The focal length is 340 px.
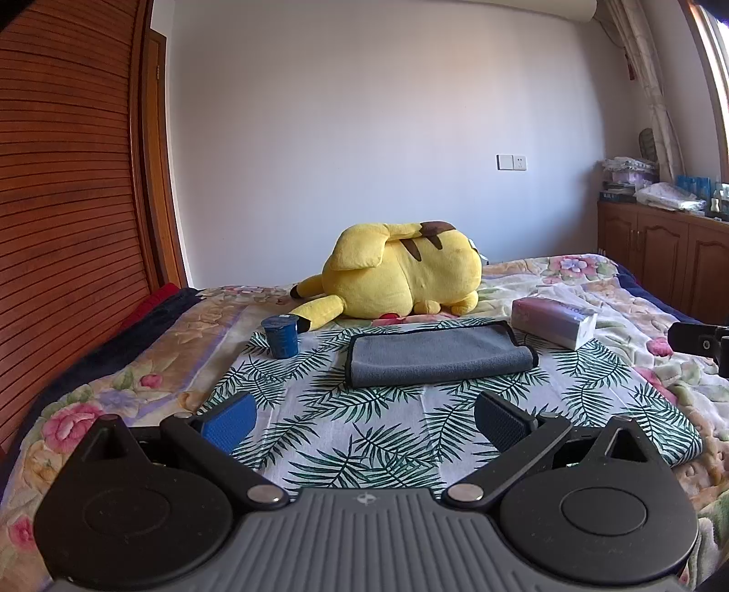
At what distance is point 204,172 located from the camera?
1563mm

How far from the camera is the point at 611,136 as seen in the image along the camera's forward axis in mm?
1373

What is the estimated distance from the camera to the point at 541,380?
0.422 meters

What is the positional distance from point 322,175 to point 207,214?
667 mm

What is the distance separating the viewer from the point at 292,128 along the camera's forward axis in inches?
58.54

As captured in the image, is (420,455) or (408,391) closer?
(420,455)

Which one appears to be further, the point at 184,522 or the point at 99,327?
the point at 99,327

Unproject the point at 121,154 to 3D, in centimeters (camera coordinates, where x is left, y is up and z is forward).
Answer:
(63.4, 41.6, 62.7)

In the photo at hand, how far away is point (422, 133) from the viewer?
1.483 metres

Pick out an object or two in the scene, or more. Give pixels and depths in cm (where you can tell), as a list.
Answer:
- blue cup [280,336]: 54.3 cm
- palm-leaf cloth [364,432]: 36.7 cm
- grey towel [434,353]: 51.7 cm
- yellow plush toy [401,275]: 72.9 cm
- wooden wardrobe [68,205]
- tissue box [553,321]: 51.2 cm

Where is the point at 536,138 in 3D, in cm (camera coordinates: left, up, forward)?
(-88.7, 93.0, 144.2)

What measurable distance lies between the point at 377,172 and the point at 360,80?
0.503 meters

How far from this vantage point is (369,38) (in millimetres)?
1304

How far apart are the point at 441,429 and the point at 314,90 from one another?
1.677 m

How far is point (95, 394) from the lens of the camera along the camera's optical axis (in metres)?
0.393

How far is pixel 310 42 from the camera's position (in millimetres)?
1312

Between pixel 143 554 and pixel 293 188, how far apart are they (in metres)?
1.739

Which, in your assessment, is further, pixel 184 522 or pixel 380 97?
pixel 380 97
